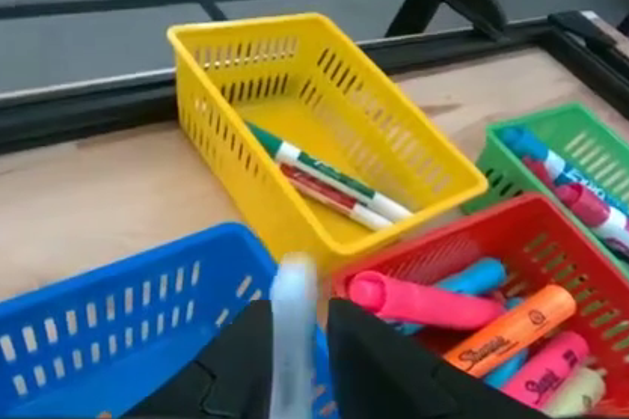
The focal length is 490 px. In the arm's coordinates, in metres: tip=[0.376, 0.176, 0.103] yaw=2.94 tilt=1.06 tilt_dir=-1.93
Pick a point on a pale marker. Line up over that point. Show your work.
Pale marker: at (293, 288)
Where the gripper would land: (304, 323)
Gap right in the picture: about -0.006 m
Gap up in the picture: about 0.001 m
Picture right, in the arm's axes = (cos(yaw), sin(yaw)) = (cos(2.94), sin(2.94)) = (-0.980, 0.200)
Picture up, in the arm's axes = (-sin(yaw), cos(yaw)) = (-0.200, -0.980)
Move = gap right * picture right + gap up * picture up = -0.006 * (-0.980, 0.200) + 0.001 * (-0.200, -0.980) = (0.006, -0.002) m
Target = tip + move = (0.376, 0.176) + (0.006, -0.002) = (0.382, 0.174) m
Length of the move = sqrt(0.006^2 + (-0.002)^2) = 0.006 m
Already lined up (within 0.02 m)? 0.006 < 0.02, so yes
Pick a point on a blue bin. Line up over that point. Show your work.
Blue bin: at (100, 338)
Where the gripper would land: (304, 323)
Gap right in the picture: about -0.051 m
Gap up in the picture: about 0.033 m, after correcting for the viewing angle (in raw pixels, the point is below the landing spot)
Picture right, in the arm's axes = (cos(yaw), sin(yaw)) = (cos(2.94), sin(2.94)) = (-0.980, 0.200)
Picture up, in the arm's axes = (-sin(yaw), cos(yaw)) = (-0.200, -0.980)
Move = gap right * picture right + gap up * picture up = -0.051 * (-0.980, 0.200) + 0.033 * (-0.200, -0.980) = (0.043, -0.043) m
Target = tip + move = (0.376, 0.176) + (0.043, -0.043) = (0.419, 0.133) m
Length of the move = sqrt(0.043^2 + (-0.043)^2) = 0.061 m
Already lined up (within 0.02 m)? 0.061 >= 0.02, so no
